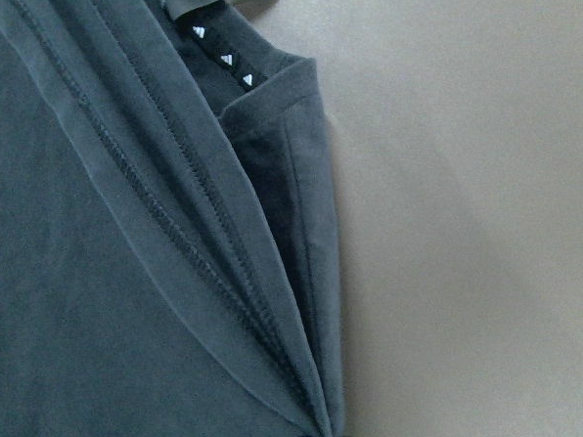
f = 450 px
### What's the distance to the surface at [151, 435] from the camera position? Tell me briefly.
Around 20.8 cm.

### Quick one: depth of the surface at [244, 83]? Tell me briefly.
Close to 22.0 cm.

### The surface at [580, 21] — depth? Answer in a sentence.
I'd say 20.5 cm.

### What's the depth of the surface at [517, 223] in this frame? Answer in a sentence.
The surface at [517, 223] sits about 20.4 cm away.

